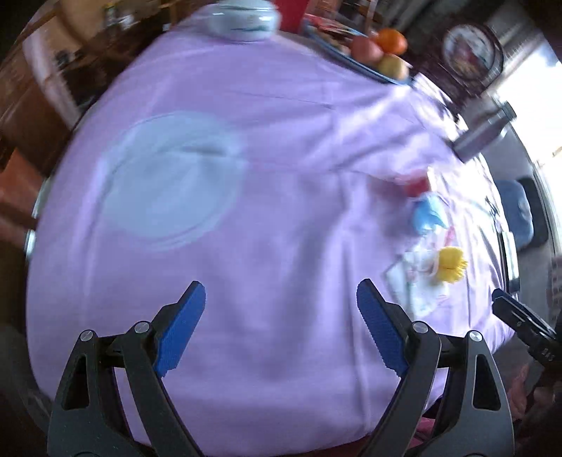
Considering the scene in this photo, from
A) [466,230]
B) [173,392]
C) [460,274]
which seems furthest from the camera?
[466,230]

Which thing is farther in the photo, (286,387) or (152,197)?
(152,197)

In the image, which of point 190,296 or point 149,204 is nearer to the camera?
point 190,296

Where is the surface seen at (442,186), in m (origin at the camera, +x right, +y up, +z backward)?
(0.276, 0.066, -0.293)

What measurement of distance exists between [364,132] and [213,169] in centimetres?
21.4

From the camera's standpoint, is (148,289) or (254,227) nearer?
(148,289)

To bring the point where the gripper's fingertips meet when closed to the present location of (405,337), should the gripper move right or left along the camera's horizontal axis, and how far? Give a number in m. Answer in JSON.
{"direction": "right", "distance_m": 0.046}

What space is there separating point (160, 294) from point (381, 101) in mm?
436

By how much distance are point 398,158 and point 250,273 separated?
0.852ft

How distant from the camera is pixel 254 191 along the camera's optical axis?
19.5cm

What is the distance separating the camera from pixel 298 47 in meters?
0.33

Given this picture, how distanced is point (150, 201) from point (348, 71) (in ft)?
1.39

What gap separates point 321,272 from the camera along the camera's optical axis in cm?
18.6

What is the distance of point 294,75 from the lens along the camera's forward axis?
11.16 inches

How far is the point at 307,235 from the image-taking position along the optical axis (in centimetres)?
19.4

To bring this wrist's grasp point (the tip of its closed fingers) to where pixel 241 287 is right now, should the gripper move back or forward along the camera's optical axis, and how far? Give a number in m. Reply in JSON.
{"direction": "forward", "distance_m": 0.033}

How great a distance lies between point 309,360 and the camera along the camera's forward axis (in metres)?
0.15

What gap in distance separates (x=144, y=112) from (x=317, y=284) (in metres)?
0.27

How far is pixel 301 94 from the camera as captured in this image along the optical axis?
0.27 meters

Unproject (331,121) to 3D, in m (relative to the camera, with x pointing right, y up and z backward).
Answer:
(0.066, 0.137, -0.259)

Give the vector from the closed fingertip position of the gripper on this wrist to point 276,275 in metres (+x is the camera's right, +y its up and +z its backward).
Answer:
(-0.004, -0.007, -0.044)

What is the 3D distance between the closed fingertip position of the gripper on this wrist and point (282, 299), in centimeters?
4.6

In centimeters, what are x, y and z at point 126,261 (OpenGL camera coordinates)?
(-12.8, -3.0, -14.3)

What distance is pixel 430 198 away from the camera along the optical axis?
22.2 cm

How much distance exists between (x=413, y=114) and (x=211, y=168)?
1.416 feet

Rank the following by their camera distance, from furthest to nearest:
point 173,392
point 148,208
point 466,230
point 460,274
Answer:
point 466,230, point 460,274, point 148,208, point 173,392

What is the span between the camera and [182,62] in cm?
23.6
